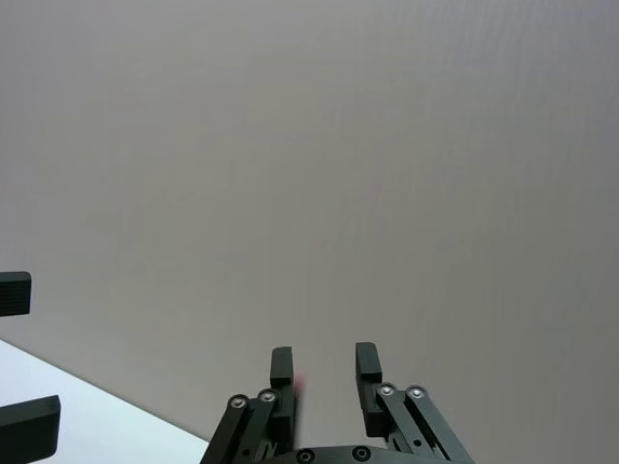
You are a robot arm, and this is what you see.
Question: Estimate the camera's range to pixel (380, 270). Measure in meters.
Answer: 0.326

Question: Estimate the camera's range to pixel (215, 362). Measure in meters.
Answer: 0.388

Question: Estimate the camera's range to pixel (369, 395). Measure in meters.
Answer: 0.140

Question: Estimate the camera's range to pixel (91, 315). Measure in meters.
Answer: 0.443

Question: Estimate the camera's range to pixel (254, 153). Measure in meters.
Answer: 0.363

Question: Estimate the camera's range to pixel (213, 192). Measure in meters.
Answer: 0.381

